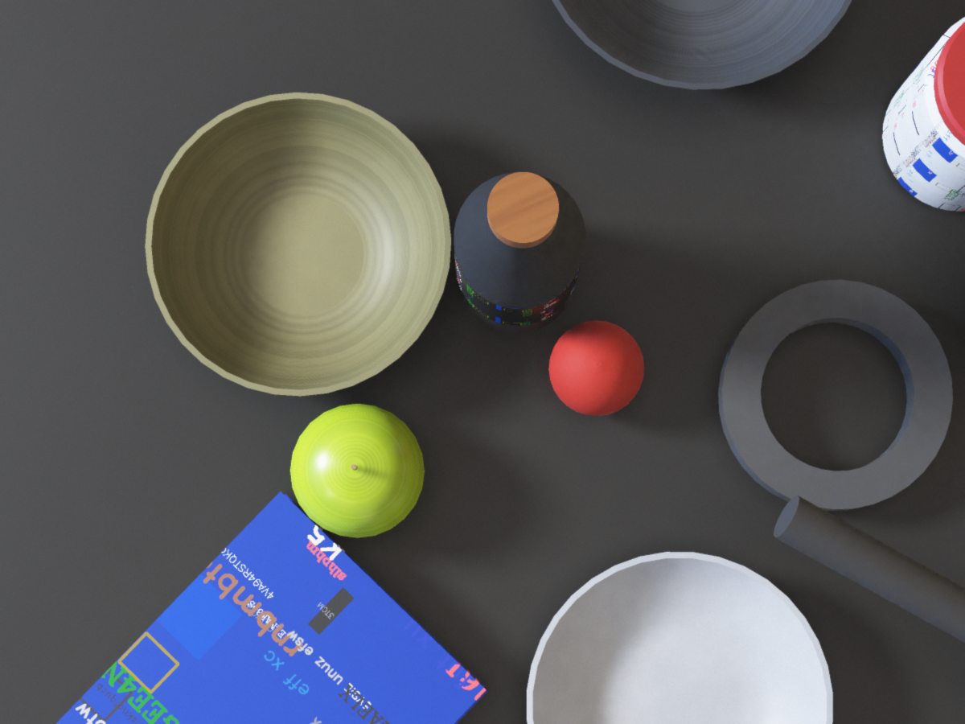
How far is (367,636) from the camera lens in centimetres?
129.5

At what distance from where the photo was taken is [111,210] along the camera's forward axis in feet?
4.426

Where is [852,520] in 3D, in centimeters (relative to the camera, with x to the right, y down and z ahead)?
(18.5, 7.9, 133.5)

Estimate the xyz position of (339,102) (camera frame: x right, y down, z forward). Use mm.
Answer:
(-70, -127, 1306)

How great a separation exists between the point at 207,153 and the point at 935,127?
35.7 cm

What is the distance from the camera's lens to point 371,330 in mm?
1329

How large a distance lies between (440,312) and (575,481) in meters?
0.109

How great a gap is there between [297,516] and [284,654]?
0.067 m

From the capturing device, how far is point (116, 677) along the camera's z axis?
129.4 centimetres

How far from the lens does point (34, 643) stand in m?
1.330

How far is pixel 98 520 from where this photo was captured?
1335 millimetres

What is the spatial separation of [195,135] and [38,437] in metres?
0.173

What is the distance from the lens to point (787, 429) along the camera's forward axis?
133.9cm

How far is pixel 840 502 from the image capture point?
4.305 ft
